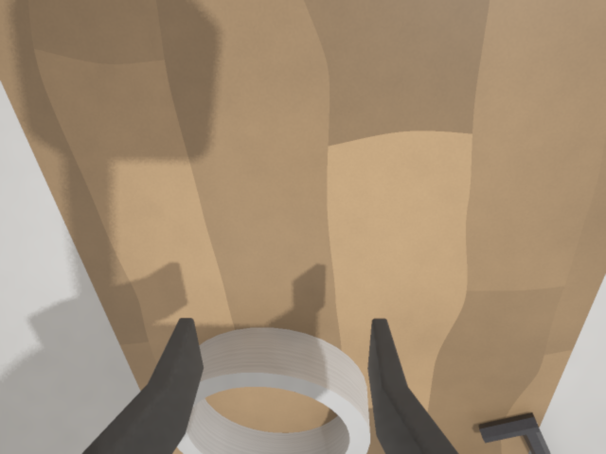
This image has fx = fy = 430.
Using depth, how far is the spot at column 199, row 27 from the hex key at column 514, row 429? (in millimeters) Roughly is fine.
226 mm.
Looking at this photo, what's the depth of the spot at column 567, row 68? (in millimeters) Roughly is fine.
125 mm.
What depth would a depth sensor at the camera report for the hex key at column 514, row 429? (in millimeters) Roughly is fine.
214 mm.
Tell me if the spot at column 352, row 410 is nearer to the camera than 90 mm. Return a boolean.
False
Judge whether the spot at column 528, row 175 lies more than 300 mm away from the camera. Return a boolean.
False
